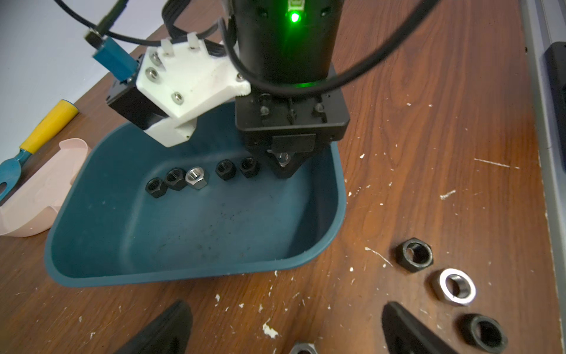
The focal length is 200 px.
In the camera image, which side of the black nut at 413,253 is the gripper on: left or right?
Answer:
left
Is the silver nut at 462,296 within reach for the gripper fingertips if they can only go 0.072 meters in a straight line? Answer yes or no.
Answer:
No
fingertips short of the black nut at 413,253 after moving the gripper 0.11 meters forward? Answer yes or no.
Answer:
No
